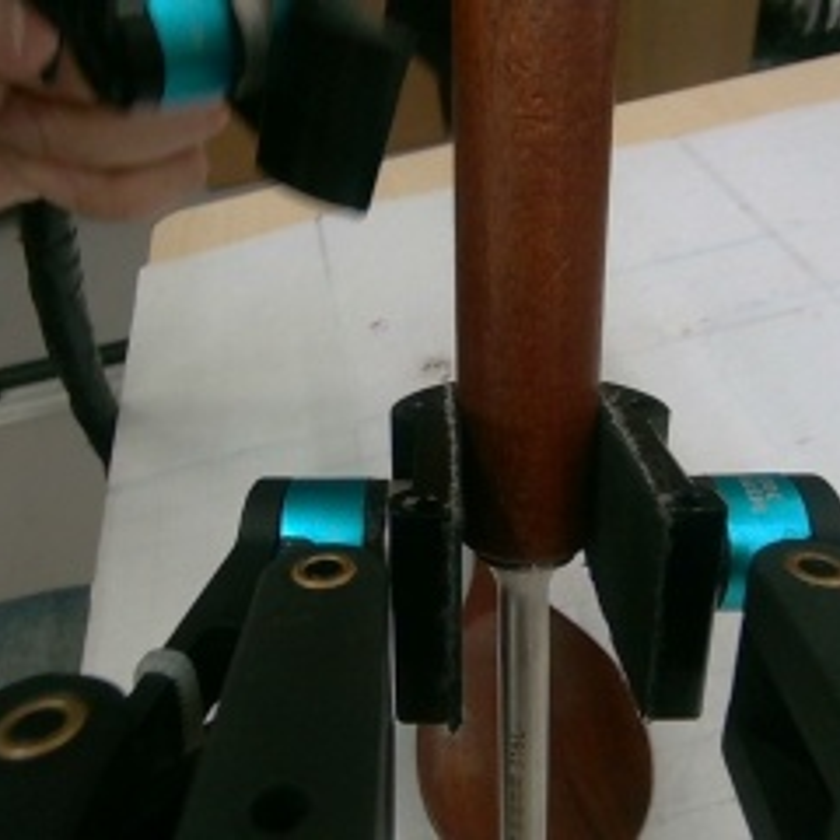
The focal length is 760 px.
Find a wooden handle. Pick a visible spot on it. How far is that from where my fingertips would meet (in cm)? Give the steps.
Where the fingertips would meet: at (505, 462), depth ≈ 11.2 cm
Wooden handle: at (533, 43), depth ≈ 7.5 cm
Forward = object depth − fingertip depth = 7.5 − 11.2 = -3.7 cm
Right of the fingertips ≈ 0.0 cm
Down from the fingertips ≈ -4.3 cm
Straight-line distance = √(forward² + right² + down²) = √((-3.7)² + 0.0² + (-4.3)²) = 5.7 cm
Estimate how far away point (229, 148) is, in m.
1.830
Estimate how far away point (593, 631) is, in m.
0.278
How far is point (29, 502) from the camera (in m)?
1.298
